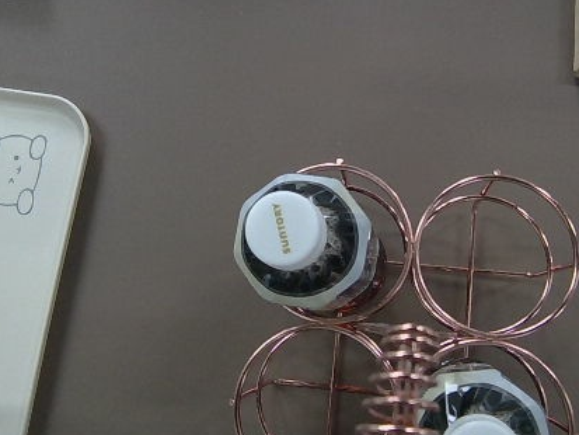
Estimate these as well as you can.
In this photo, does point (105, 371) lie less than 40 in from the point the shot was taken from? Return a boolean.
True

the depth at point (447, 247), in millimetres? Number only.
455

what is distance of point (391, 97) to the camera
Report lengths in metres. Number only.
0.475

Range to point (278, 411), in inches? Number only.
17.7

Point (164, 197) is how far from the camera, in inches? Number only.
18.8

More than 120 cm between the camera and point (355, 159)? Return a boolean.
False

